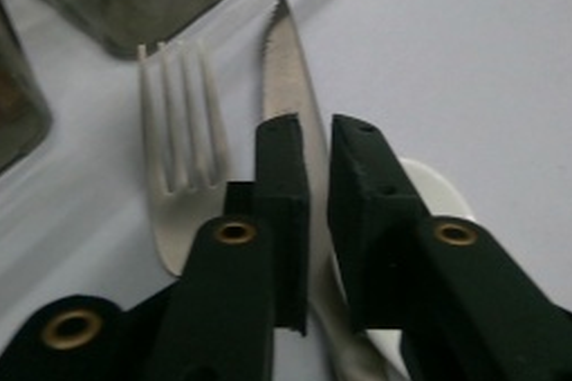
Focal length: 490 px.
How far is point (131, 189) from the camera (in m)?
0.136
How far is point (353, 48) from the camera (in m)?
0.174
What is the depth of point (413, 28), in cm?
18.3
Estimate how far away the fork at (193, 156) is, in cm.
14.1
